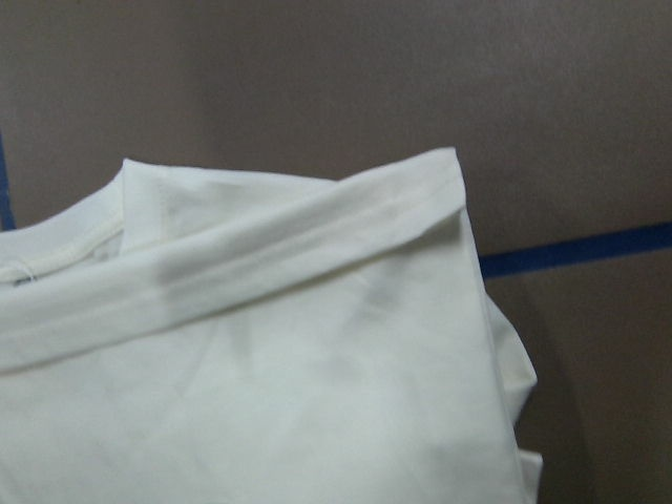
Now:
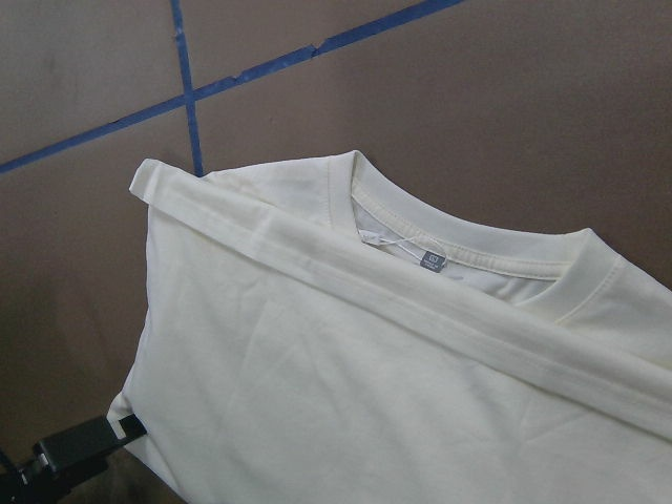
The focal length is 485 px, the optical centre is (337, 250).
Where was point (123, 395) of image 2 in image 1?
out of view
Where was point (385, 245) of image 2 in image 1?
out of view
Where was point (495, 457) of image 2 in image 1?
out of view
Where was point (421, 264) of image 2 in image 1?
out of view
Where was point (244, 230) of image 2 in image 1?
out of view
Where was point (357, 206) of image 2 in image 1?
out of view
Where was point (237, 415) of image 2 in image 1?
out of view
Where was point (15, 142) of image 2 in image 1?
out of view
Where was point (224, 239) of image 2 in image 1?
out of view
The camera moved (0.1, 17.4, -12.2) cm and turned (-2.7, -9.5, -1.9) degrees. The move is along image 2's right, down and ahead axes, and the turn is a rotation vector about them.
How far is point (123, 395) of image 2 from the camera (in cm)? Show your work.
In image 1: out of view, so can't triangulate
Estimated depth ≈ 45.2 cm
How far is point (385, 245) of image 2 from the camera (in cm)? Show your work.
In image 1: out of view, so can't triangulate
Estimated depth ≈ 34.7 cm
